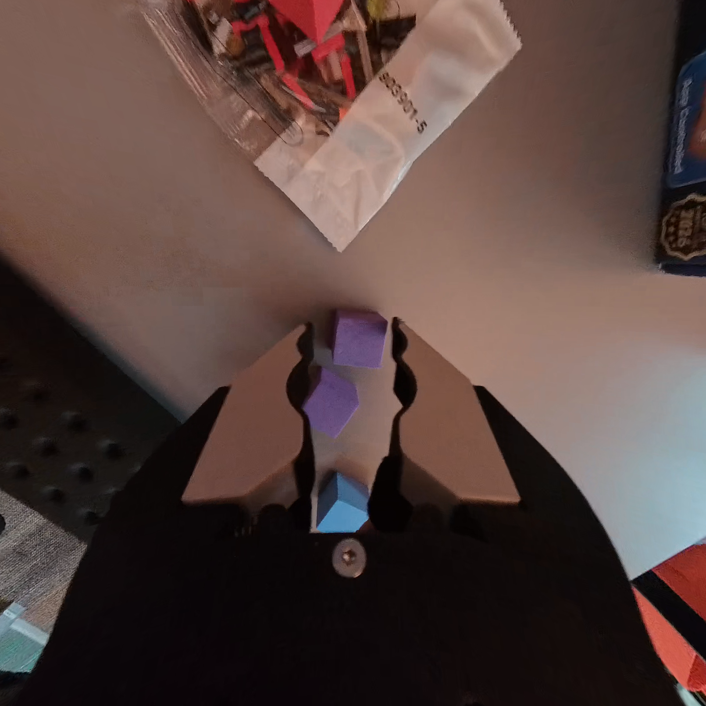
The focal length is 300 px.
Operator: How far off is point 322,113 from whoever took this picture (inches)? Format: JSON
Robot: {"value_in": 5.4}
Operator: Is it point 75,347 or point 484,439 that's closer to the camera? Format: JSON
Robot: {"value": "point 484,439"}
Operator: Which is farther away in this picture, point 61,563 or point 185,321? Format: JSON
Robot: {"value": "point 61,563"}
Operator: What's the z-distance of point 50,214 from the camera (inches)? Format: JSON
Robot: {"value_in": 5.6}
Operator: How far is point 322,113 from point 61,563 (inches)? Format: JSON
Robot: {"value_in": 64.3}
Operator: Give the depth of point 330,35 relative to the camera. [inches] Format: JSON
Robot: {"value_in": 5.1}
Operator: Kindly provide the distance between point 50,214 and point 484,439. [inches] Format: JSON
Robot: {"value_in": 8.3}
